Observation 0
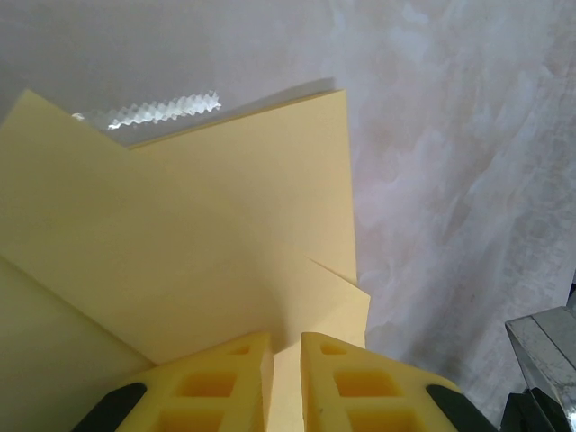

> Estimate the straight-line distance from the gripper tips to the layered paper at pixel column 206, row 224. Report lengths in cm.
4.2 centimetres.
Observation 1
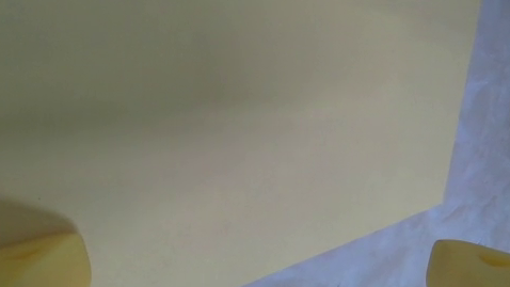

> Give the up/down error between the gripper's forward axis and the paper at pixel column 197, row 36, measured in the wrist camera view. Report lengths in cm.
4.3 centimetres up.
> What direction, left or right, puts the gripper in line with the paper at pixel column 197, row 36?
Left.
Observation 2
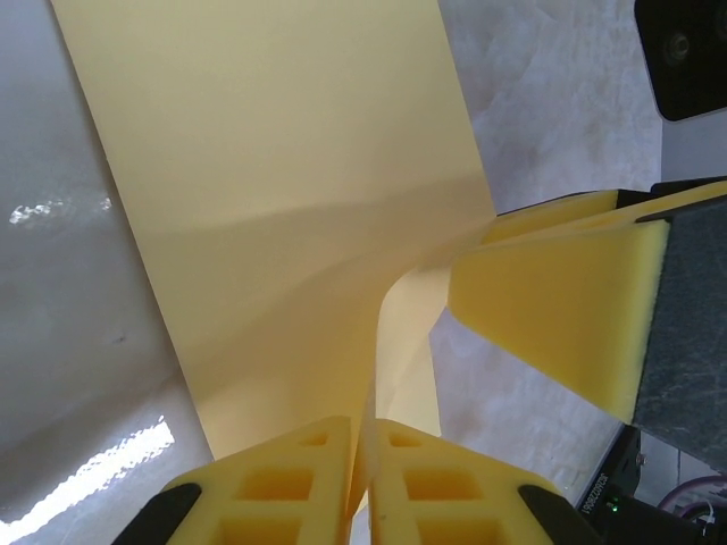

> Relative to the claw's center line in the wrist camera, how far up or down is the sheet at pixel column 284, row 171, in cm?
4.5 centimetres up.
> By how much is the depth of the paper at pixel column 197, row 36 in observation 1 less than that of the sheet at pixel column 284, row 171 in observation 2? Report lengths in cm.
2.1 centimetres.
